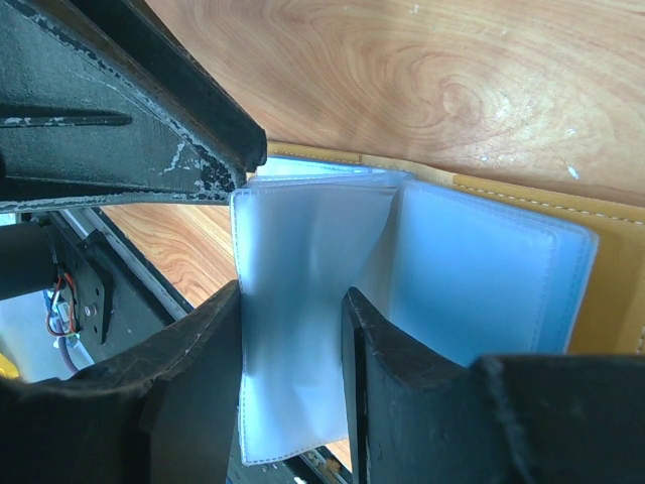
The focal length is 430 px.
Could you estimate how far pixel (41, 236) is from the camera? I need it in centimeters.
Close to 36.4 cm.
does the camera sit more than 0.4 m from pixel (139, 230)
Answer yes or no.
no
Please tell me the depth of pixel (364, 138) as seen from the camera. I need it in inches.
Somewhere near 6.3 in.
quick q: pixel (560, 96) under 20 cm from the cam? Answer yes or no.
yes
